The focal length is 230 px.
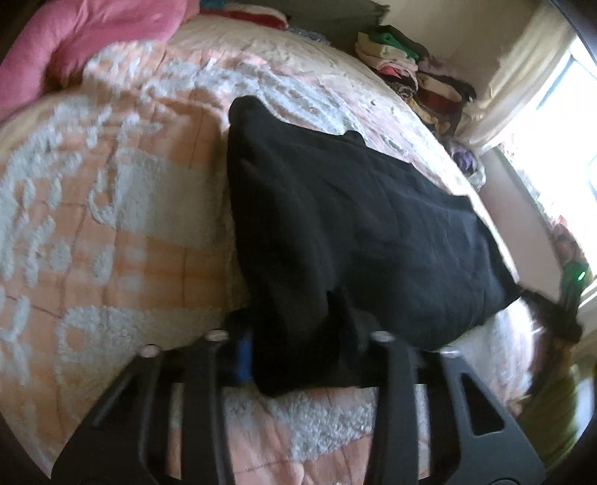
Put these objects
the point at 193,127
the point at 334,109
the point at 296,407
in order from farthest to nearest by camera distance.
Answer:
the point at 334,109, the point at 193,127, the point at 296,407

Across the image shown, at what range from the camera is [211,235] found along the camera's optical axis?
139 mm

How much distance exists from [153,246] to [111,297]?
0.041 meters

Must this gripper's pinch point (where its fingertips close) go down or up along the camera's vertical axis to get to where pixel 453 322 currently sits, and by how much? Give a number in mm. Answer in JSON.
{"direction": "down", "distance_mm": 43}

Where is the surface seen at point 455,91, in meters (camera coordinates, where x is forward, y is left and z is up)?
(1.216, -1.243, 1.157)

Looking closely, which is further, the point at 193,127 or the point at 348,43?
the point at 348,43

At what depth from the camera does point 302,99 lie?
0.320 meters

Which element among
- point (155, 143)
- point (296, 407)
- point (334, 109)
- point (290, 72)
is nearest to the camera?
point (296, 407)

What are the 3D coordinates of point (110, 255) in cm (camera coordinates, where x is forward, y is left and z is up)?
(10.1, 11.0, -1.0)

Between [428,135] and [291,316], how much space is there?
843mm

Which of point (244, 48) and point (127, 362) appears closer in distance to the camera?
point (127, 362)

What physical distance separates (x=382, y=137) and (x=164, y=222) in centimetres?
39.7

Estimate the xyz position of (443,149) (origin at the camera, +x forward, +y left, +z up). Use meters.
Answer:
(0.646, -0.508, 0.310)

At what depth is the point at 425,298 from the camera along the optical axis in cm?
16.1

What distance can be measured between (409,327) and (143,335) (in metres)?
0.172

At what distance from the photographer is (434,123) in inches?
52.75

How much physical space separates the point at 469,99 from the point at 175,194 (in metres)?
2.198

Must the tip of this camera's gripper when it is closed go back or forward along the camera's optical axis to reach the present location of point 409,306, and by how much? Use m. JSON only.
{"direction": "forward", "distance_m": 0.021}

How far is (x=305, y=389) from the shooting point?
10.9 cm

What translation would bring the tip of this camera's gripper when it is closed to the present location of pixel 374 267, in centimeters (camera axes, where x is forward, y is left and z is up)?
(2.8, -5.5, 1.4)

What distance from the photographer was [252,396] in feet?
0.315

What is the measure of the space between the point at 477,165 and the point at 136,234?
184.5 cm

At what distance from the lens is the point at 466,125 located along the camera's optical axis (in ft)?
4.130

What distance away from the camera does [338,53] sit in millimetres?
1073

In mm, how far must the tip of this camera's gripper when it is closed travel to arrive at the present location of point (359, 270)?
50

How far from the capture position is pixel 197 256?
0.128m

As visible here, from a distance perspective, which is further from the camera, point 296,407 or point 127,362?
point 296,407
